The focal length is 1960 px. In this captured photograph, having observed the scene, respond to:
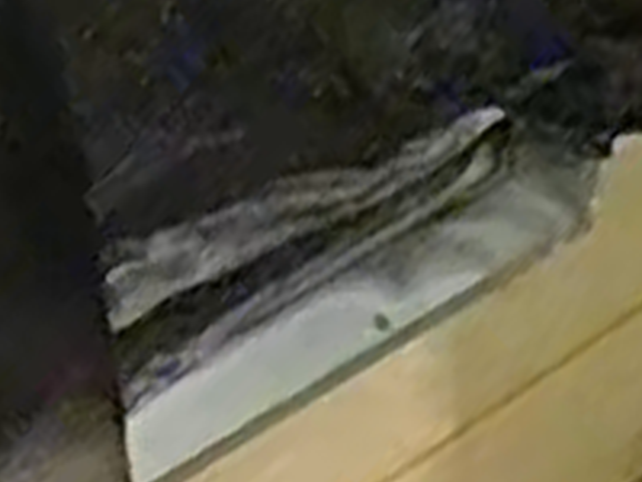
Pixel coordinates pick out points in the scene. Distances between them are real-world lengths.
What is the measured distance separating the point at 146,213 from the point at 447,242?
163mm

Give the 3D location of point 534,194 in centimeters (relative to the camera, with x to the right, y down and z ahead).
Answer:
(8.3, -1.8, 76.4)

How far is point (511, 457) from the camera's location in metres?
0.976

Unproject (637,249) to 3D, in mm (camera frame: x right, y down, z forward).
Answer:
(152, 4, 950)

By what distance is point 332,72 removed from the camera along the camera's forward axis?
2.043 feet

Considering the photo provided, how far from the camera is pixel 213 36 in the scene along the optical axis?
587 millimetres

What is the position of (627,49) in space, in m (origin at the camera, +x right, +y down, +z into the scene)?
(0.104, -0.065, 0.673)

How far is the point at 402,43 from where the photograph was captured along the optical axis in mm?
632

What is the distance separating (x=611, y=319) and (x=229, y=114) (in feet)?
1.314

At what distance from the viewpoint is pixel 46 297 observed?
0.532 meters

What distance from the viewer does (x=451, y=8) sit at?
2.082 ft

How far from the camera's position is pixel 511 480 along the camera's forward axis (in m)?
0.977

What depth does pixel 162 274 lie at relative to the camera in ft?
2.021

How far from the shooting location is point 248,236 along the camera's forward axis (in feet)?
2.065
